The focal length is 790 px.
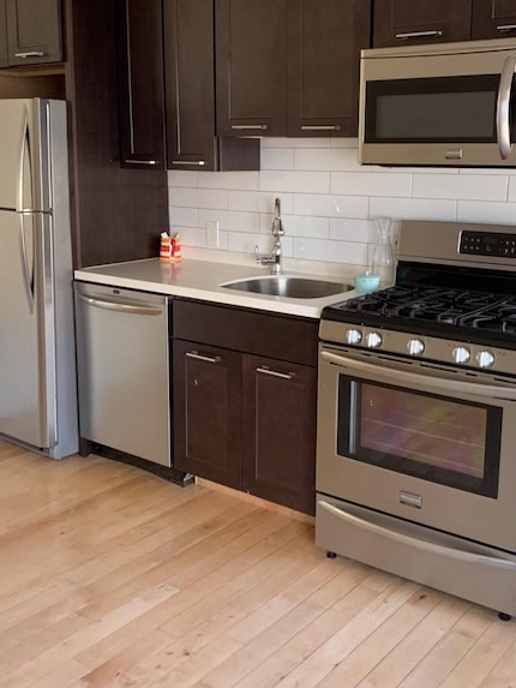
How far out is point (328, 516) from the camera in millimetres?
2896

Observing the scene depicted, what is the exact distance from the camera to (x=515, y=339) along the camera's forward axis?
234 cm

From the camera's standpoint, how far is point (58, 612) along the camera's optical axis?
2.64 m

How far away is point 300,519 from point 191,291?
103cm

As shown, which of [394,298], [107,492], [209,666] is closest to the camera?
[209,666]

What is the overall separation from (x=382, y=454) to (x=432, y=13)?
5.05ft

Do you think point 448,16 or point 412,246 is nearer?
point 448,16

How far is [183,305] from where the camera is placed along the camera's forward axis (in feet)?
10.8

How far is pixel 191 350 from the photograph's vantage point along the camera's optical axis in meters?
3.29

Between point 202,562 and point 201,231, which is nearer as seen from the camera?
point 202,562

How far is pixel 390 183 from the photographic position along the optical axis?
326 centimetres

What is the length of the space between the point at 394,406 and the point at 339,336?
0.30 m

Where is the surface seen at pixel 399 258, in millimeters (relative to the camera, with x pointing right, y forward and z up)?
(574, 3184, 347)

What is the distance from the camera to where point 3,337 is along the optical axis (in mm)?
3819

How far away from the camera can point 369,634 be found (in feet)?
8.26

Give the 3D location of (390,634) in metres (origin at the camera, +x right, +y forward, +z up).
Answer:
(0.42, 2.52, -0.91)

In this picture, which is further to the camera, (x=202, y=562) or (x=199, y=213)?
(x=199, y=213)

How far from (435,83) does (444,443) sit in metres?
1.22

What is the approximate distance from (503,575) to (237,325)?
4.33 ft

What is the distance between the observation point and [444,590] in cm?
265

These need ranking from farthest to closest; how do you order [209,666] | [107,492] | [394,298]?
[107,492] > [394,298] > [209,666]

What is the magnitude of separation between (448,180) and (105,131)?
162 centimetres

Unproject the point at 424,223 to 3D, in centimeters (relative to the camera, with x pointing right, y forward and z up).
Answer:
(66, 311, 48)
